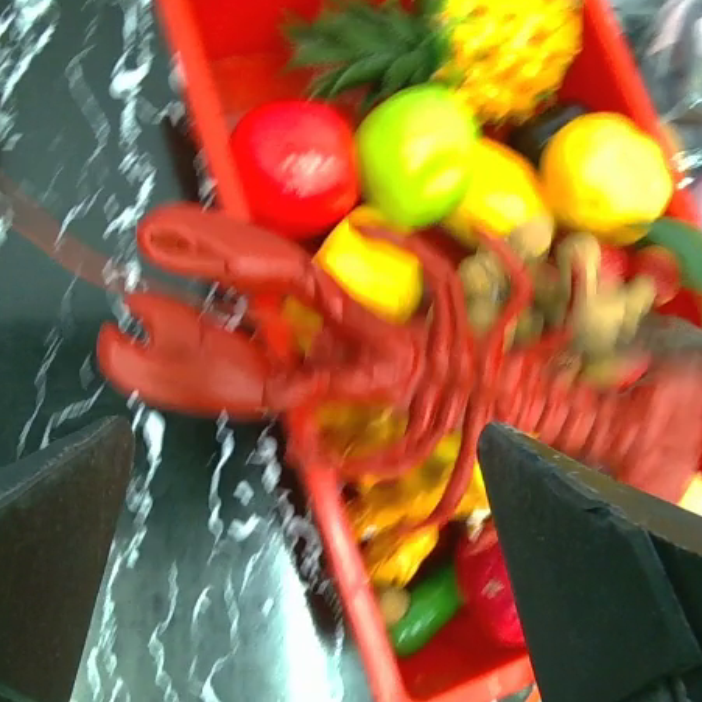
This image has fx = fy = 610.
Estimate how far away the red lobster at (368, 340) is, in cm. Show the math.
True size ~ 29.0 cm
Edge pixels: (139, 239), (687, 481)
Apparent size = sqrt((687 - 139)**2 + (481 - 239)**2) = 599 px
Depth = focal length * true size / apparent size = 610 * 29.0 / 599 = 29.5 cm
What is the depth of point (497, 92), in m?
0.385
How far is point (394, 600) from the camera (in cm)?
33.2
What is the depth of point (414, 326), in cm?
27.7
